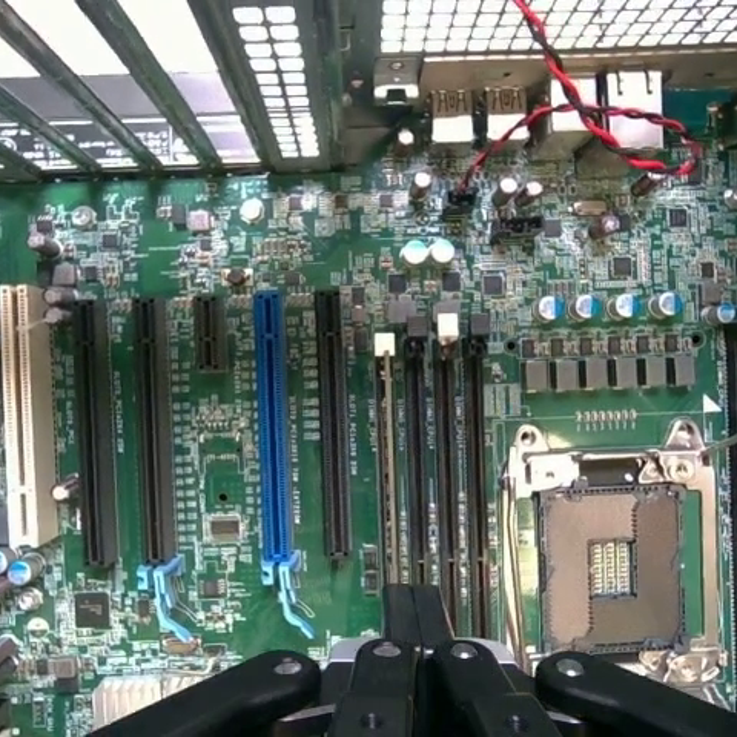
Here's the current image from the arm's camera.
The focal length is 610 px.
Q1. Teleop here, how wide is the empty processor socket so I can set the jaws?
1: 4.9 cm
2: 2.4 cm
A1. 1: 4.9 cm

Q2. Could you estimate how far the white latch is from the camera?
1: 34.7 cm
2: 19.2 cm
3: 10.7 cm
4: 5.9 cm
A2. 2: 19.2 cm

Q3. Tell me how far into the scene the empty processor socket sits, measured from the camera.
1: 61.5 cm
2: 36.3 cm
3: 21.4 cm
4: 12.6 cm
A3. 3: 21.4 cm

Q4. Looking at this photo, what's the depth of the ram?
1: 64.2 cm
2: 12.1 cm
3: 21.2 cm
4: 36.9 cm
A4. 3: 21.2 cm

